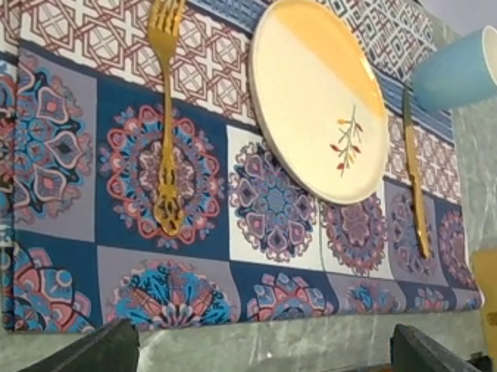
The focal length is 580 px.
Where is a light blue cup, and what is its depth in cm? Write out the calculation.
Pixel: (469, 71)
Edges: (451, 44), (470, 103)
Apparent size = sqrt((470 - 451)^2 + (103 - 44)^2) = 62 px
True size ≈ 7.4 cm
Depth = focal length * true size / apparent size = 580 * 7.4 / 62 = 69.2 cm
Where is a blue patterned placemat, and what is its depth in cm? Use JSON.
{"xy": [260, 252], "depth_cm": 48.6}
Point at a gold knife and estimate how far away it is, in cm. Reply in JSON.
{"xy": [408, 100], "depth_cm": 71.5}
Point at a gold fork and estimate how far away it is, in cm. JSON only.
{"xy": [165, 16], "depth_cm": 44.2}
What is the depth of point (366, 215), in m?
0.61
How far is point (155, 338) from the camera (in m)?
0.40
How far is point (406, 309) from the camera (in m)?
0.61
